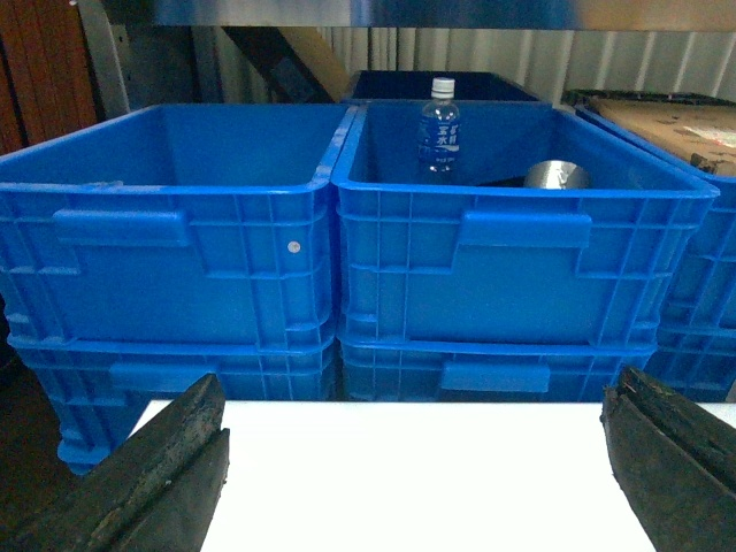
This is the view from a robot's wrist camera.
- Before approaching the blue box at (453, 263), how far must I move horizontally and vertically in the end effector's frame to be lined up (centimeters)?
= right 6.0 and down 11.6
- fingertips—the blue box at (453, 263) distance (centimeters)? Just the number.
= 30.8
